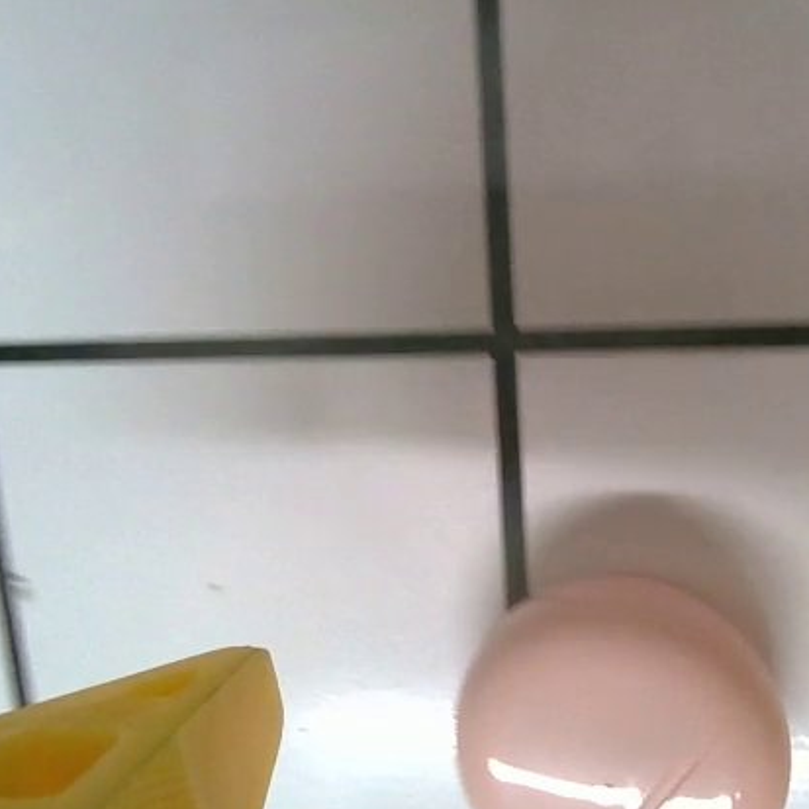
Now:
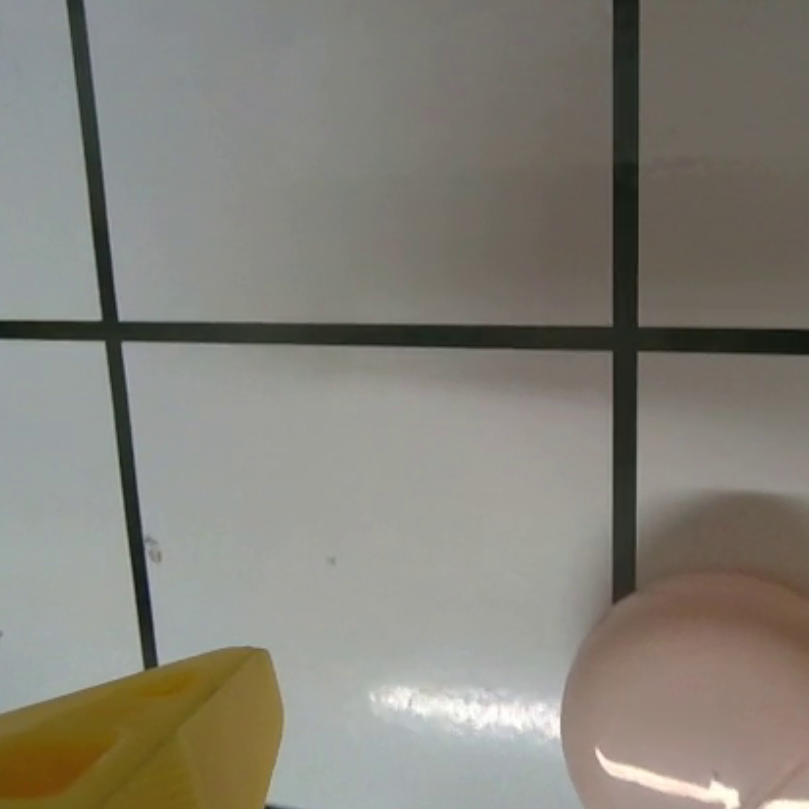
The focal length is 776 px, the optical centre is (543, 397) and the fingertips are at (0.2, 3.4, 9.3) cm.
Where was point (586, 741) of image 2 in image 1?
[480, 753]
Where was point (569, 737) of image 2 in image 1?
[462, 750]
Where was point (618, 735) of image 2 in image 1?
[512, 744]
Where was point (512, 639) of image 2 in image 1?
[404, 654]
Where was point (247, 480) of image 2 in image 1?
[122, 507]
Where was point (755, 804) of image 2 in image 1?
[652, 805]
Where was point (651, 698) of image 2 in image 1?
[544, 704]
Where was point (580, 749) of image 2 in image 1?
[474, 761]
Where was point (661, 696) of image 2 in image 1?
[554, 702]
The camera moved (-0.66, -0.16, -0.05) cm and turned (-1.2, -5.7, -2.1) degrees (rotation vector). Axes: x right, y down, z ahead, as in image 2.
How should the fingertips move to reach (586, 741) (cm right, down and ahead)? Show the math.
In image 1: (480, 753)
Lens distortion: small
Without the rotation = (480, 753) rotated by (1.2, 5.7, 2.1) degrees = (545, 731)
Shift in x = 545 - 586 = -41 px
Pixels from centre = 545 - 543 = 2 px
Depth = (focal length * move right - pixels from centre * move ahead) / shift = (776 * (-0.66) - 2 * (-0.05)) / (-41) = (-512.16 - (-0.1)) / (-41) = -512.06 / (-41) = 12.5 cm
Right of the camera = (x - centre x) * depth / focal length = (586 - 543) * 12.5 / 776 = 0.7 cm
Down from the camera = (y - centre y) * depth / focal length = (741 - 397) * 12.5 / 776 = 5.5 cm
Offset = (right, down, depth) - fingertips = (0.7, 5.5, 12.5) - (0.2, 3.4, 9.3) = (0.5, 2.1, 3.2) cm
Would the fingertips close on that exact spot? no
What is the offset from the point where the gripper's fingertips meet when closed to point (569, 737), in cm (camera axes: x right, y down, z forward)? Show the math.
In image 1: (462, 750)
Lens distortion: small
Without the rotation = (462, 750) rotated by (1.2, 5.7, 2.1) degrees = (527, 727)
Shift in x = 527 - 569 = -42 px
Pixels from centre = 527 - 543 = -16 px
Depth = (focal length * move right - pixels from centre * move ahead) / shift = (776 * (-0.66) - (-16) * (-0.05)) / (-42) = (-512.16 - 0.8) / (-42) = -512.96 / (-42) = 12.2 cm
Right of the camera = (x - centre x) * depth / focal length = (569 - 543) * 12.2 / 776 = 0.4 cm
Down from the camera = (y - centre y) * depth / focal length = (737 - 397) * 12.2 / 776 = 5.3 cm
Offset = (right, down, depth) - fingertips = (0.4, 5.3, 12.2) - (0.2, 3.4, 9.3) = (0.2, 1.9, 2.9) cm
Would the fingertips close on that exact spot? no
